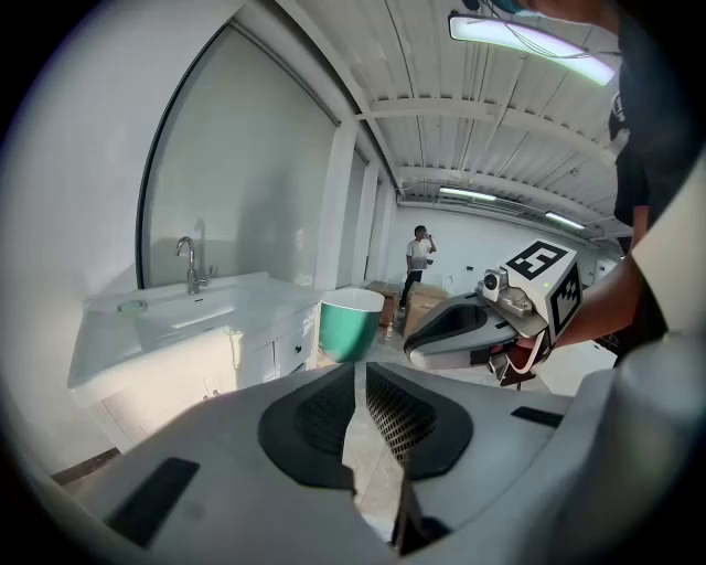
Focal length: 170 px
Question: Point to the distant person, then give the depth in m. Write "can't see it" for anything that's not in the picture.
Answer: (417, 259), 3.02 metres

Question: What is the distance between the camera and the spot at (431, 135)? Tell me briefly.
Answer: The spot at (431, 135) sits about 1.78 metres away.

